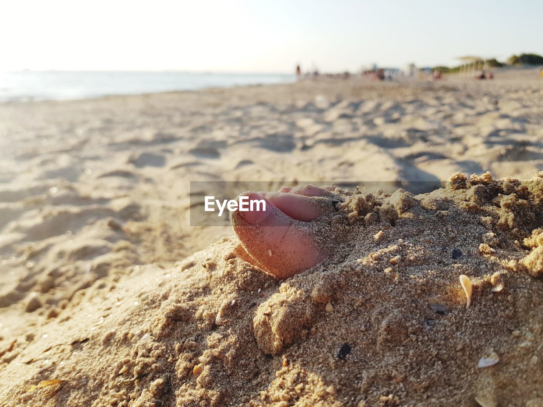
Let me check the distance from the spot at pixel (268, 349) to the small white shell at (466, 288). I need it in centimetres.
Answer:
about 10.9cm
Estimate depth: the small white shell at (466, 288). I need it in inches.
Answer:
about 8.9in
